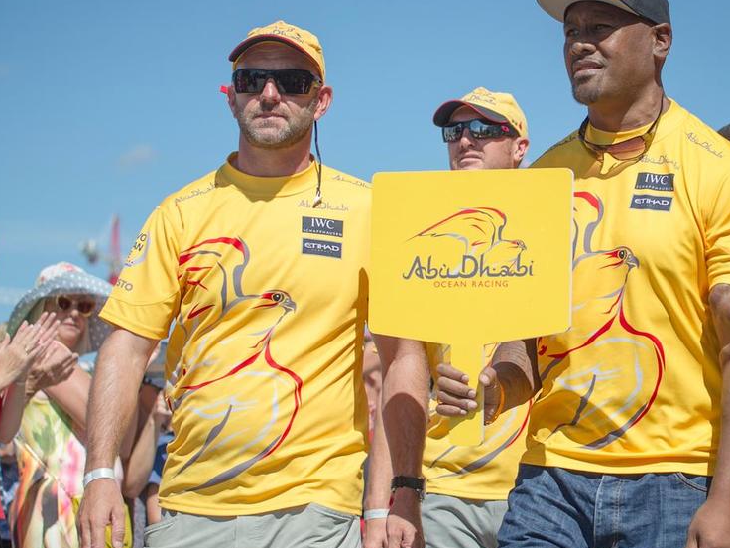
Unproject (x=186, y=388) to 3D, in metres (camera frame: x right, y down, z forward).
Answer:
(-0.62, 0.40, 4.09)

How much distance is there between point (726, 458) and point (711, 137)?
99cm

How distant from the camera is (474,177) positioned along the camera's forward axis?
367 centimetres

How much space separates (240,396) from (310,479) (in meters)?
0.37

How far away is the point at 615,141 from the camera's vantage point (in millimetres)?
3662

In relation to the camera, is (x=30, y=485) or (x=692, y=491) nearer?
(x=692, y=491)

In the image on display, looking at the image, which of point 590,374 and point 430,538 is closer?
point 590,374

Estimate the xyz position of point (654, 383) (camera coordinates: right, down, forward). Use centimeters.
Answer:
(82, 31, 339)

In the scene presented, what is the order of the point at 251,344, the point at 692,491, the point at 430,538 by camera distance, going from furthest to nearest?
the point at 430,538, the point at 251,344, the point at 692,491

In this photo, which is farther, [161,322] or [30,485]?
[30,485]

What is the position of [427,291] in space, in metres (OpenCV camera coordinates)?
(0.20, 0.05, 3.69)

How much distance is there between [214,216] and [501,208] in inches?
43.7

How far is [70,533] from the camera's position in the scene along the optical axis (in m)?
5.93

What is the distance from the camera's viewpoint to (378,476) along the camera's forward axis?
4042 millimetres

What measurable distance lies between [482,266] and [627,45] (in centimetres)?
80

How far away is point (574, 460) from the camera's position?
3.44 metres

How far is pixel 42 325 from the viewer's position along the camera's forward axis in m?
6.01

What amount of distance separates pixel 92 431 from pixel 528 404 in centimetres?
221

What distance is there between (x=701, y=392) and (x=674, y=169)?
2.14 ft

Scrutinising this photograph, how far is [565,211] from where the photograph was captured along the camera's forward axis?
11.5 feet

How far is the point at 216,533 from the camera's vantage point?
3.91 meters

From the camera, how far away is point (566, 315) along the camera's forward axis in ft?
11.2

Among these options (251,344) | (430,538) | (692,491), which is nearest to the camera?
(692,491)
